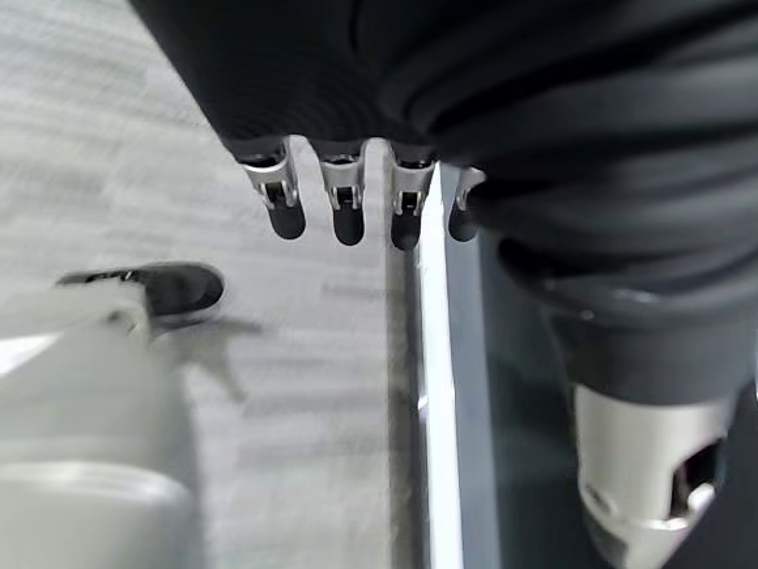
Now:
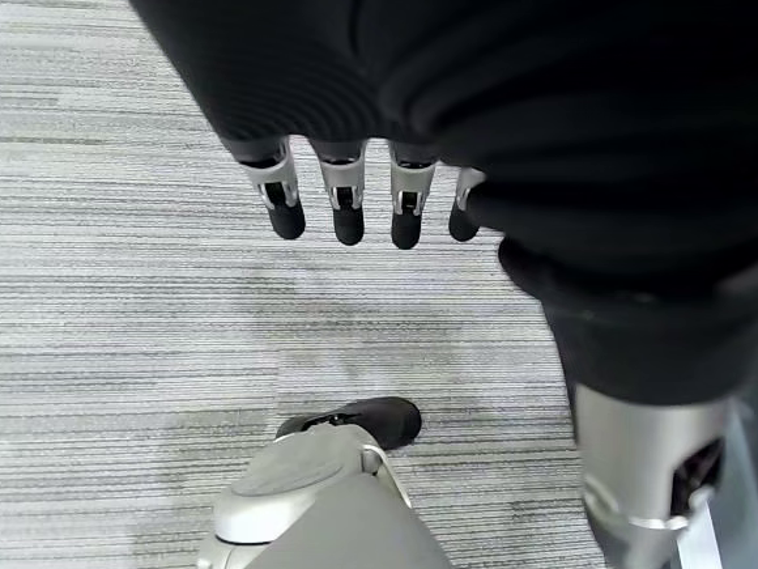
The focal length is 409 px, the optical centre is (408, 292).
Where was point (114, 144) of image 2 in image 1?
out of view
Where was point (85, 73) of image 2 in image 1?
out of view
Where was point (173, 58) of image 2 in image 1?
on the gripper
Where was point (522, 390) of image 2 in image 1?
hidden
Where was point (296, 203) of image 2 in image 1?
on the gripper
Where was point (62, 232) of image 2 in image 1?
out of view
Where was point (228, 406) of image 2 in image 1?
[54, 162]
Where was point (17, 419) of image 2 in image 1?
out of view
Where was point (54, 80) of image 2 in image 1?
out of view
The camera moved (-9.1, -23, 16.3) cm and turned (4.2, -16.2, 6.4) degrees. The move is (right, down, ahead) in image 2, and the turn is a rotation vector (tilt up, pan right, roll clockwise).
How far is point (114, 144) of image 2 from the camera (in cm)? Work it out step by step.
Match in image 1: out of view, so can't triangulate
Depth by eye ≈ 60.8 cm
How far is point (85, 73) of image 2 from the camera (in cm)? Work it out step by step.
Match in image 1: out of view, so can't triangulate
Depth by eye ≈ 64.0 cm
